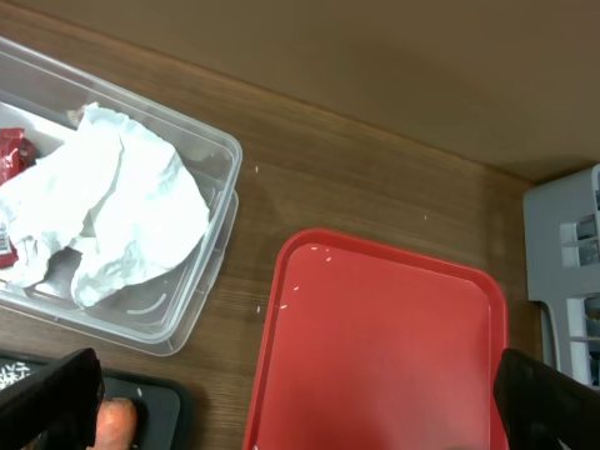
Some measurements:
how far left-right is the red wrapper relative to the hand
26.7 cm to the left

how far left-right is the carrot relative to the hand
15.0 cm to the left

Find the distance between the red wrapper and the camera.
36.3 cm

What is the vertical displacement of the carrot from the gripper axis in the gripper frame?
21.7 cm down

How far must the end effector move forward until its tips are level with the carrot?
15.2 cm

